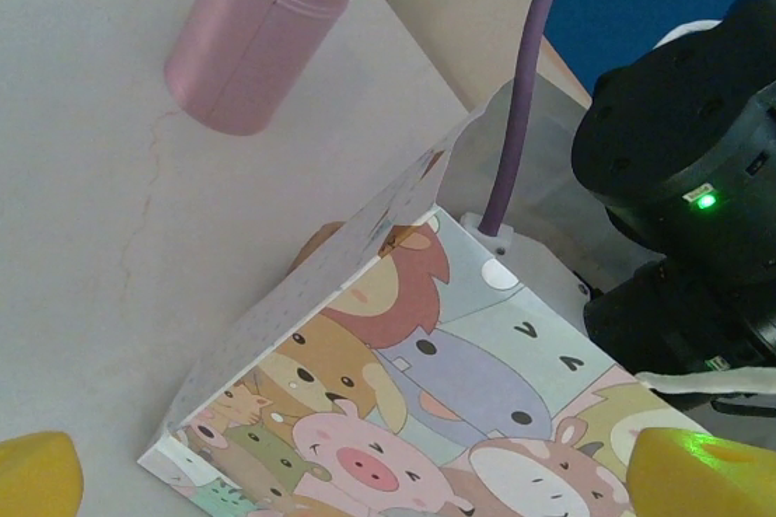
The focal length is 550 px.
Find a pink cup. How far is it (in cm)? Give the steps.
Position in the image: (257, 23)
Edges: (195, 3), (299, 73)
Size in the image = √((299 − 195)² + (73 − 3)²) = 125 px
Real size ≈ 9.6 cm
Distance = focal length × real size / size in the image = 550 × 9.6 / 125 = 42.2 cm
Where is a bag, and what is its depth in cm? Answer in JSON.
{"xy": [401, 425], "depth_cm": 19.6}
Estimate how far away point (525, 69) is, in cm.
18.7
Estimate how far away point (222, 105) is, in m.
0.461
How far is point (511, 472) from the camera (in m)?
0.189
